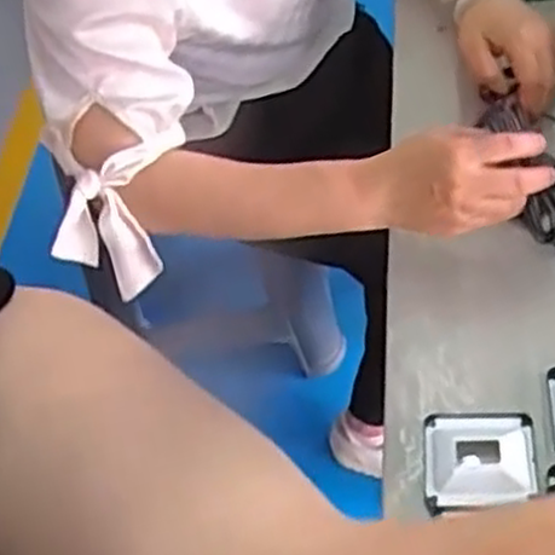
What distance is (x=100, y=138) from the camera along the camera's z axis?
0.718m

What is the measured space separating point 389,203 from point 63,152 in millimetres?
265

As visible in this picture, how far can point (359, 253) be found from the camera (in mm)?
1144

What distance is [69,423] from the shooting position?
0.803ft

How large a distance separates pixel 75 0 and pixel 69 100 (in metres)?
0.079

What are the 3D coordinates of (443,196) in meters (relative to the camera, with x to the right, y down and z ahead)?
(0.126, -0.062, 0.670)

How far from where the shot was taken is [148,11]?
27.47 inches

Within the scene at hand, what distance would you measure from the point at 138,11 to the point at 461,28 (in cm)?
29.9

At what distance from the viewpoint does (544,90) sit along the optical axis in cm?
79.0

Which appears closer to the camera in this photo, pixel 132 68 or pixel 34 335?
pixel 34 335

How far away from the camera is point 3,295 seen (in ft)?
0.987

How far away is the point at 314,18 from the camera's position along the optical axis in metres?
0.930

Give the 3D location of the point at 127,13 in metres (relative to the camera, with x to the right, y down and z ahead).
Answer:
(-0.117, -0.206, 0.694)

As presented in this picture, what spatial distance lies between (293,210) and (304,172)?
0.107ft

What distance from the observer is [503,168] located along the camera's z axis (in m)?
0.671

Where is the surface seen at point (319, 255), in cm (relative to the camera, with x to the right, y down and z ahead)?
(5.5, -3.0, 116.3)

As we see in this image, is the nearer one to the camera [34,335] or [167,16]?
[34,335]

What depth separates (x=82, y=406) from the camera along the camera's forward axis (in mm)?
248

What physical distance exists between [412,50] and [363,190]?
337 mm

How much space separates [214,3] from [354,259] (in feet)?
1.556
